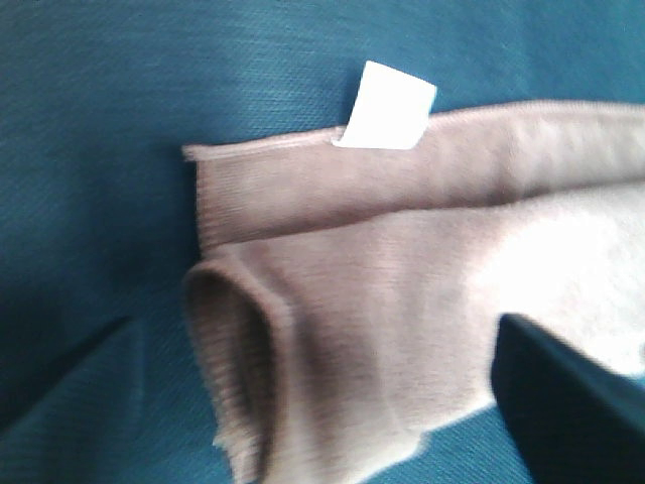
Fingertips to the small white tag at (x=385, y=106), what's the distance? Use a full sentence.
The gap from the gripper tips to the small white tag at (x=385, y=106) is around 10.6 centimeters.

